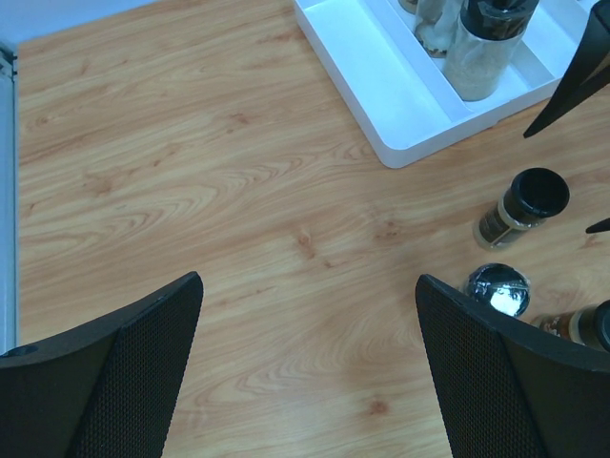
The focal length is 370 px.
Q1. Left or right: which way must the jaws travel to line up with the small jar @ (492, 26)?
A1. right

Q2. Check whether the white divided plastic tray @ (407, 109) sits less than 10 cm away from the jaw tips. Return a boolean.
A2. false

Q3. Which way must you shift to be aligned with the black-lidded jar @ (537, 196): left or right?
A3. right

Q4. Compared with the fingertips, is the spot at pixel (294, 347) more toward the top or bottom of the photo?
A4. bottom

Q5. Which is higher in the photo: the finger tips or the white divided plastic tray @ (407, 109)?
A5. the white divided plastic tray @ (407, 109)

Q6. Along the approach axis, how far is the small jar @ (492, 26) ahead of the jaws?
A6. 27.2 cm

